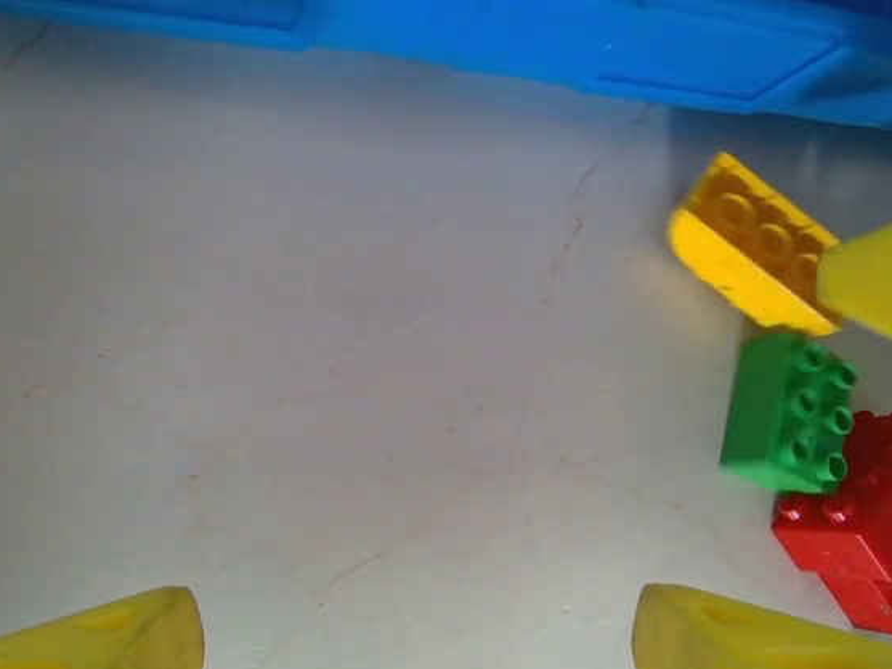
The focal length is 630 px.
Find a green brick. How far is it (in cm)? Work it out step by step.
Location: (788, 417)
Edge pixels: (779, 489), (804, 337)
Size in pixels = sqrt((804 - 779)^2 + (489 - 337)^2) = 154 px
Real size ≈ 5.0 cm
Depth = focal length * real size / size in pixels = 630 * 5.0 / 154 = 20.5 cm
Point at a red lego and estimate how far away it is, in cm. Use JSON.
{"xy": [852, 536], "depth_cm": 18.9}
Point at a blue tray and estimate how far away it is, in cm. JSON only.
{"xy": [825, 60], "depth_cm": 18.7}
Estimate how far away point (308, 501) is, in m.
0.17
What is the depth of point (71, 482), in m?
0.15
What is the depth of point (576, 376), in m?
0.20
